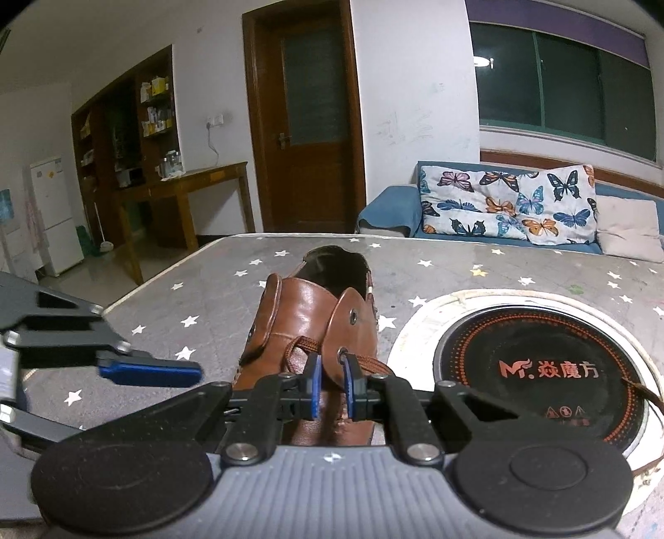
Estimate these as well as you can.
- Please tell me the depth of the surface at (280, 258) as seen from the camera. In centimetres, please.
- Looks like 52.4 centimetres.
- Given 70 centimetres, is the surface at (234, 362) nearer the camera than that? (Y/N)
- Y
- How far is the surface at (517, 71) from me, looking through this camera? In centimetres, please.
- It's about 179.5 centimetres away.
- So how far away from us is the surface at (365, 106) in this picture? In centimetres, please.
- Roughly 181.7 centimetres.
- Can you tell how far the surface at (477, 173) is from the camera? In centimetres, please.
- 158.9 centimetres.
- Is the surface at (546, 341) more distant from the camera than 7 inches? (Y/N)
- Y
